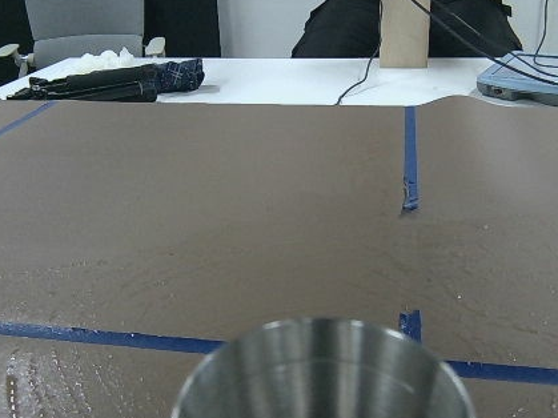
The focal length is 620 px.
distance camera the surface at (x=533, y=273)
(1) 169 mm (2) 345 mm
(2) 345 mm
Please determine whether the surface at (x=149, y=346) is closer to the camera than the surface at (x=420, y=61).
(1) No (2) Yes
(2) Yes
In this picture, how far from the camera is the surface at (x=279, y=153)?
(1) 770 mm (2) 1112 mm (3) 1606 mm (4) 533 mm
(4) 533 mm
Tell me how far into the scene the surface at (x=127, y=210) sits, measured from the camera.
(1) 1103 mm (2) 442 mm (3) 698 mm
(2) 442 mm
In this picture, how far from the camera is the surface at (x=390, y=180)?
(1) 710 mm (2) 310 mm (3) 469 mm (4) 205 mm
(3) 469 mm
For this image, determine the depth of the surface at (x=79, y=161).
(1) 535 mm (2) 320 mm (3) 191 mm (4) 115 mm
(1) 535 mm
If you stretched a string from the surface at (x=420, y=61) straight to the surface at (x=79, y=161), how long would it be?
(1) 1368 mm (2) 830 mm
(2) 830 mm
